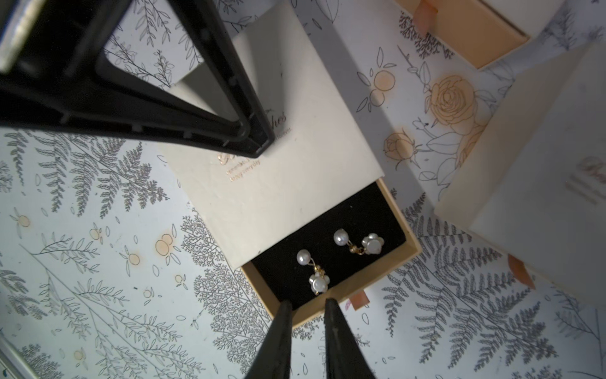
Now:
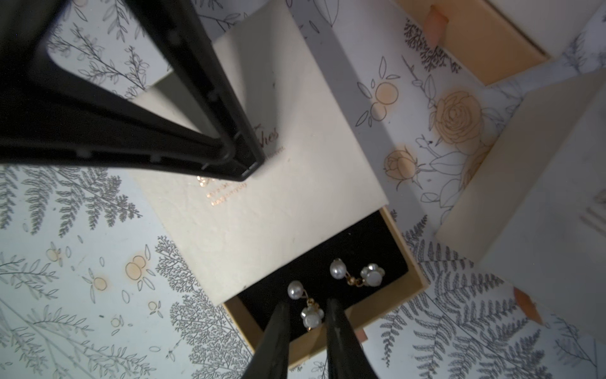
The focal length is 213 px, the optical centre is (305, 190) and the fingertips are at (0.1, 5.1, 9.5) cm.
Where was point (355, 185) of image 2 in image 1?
[353, 159]
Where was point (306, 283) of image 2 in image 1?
[313, 252]
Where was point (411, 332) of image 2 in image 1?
[413, 303]
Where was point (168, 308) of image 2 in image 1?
[192, 280]
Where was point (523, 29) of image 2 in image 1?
[502, 13]
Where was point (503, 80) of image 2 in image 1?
[493, 62]
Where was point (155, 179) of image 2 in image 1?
[183, 159]
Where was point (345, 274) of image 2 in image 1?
[348, 242]
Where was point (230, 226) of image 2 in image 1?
[246, 198]
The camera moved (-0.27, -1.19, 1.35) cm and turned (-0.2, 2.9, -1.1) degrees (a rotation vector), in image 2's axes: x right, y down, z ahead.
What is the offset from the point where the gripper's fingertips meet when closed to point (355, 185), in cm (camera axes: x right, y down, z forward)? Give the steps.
In image 1: (353, 159)
Lens distortion: small, but non-square pixels can throw off triangulation
Estimated depth ≈ 9.1 cm
Right of the camera = (x - centre x) * depth / focal length = (355 - 305) * 9.1 / 213 = 2.1 cm
Down from the camera = (y - centre y) * depth / focal length = (185 - 190) * 9.1 / 213 = -0.2 cm
Offset = (right, down, depth) - fingertips = (2.1, -0.2, 9.1) - (0.1, 5.1, 9.5) = (2.0, -5.3, -0.4) cm
Between the fingers? no
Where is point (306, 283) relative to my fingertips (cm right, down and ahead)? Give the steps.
In image 1: (313, 252)
Lens distortion: small
Corrected for the turn = (313, 252) rotated by (0.2, -2.9, 1.1) degrees = (301, 251)
Parallax in y = 251 - 283 = -32 px
Pixels from centre = 251 - 190 = 61 px
Depth = (focal length * move down - pixels from centre * move ahead) / parallax = (213 * (-1.19) - 61 * 1.35) / (-32) = (-253.47 - 82.35) / (-32) = -335.82 / (-32) = 10.5 cm
Right of the camera ≈ 0.0 cm
Down from the camera ≈ 4.2 cm
Offset = (right, down, depth) - fingertips = (0.0, 4.2, 10.5) - (0.1, 5.1, 9.5) = (-0.1, -0.9, 1.0) cm
Between the fingers? maybe
